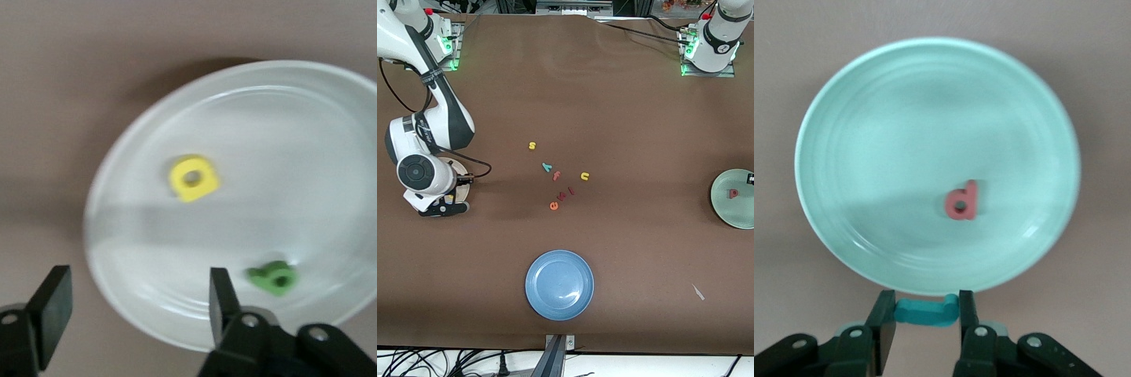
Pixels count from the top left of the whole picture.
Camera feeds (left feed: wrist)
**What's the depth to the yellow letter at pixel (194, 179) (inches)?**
8.4 inches

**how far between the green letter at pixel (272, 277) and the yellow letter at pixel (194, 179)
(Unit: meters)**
0.095 meters

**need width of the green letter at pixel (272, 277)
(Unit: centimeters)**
3.0 centimeters

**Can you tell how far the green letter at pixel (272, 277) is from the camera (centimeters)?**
24.6 centimeters

